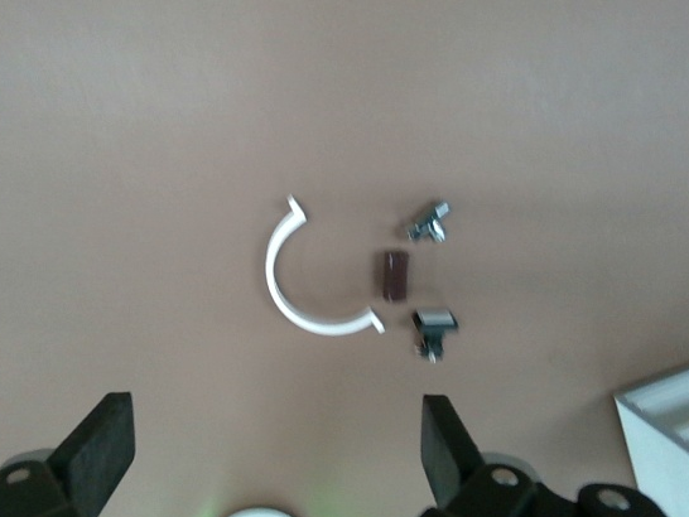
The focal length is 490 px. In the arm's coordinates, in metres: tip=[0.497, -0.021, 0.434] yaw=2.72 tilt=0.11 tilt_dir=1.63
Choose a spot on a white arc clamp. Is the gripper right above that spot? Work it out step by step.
White arc clamp: pixel (294, 220)
Where the gripper would land: (281, 224)
Gap right in the image ≈ 0.016 m
Gap up in the image ≈ 0.005 m
Image right, in the arm's axes = (cos(yaw), sin(yaw)) = (cos(2.72), sin(2.72)) = (-0.912, 0.409)
Image up, in the arm's axes = (-sin(yaw), cos(yaw)) = (-0.409, -0.912)
Move = gap right × image right + gap up × image up = 0.016 × (-0.912, 0.409) + 0.005 × (-0.409, -0.912) = (-0.017, 0.002) m
Goal = tip + move = (0.497, -0.021) + (-0.017, 0.002) = (0.480, -0.019) m
Distance to move = √((-0.017)² + 0.002²) = 0.017 m
Lined up (within 0.02 m)? 0.017 < 0.02, so yes
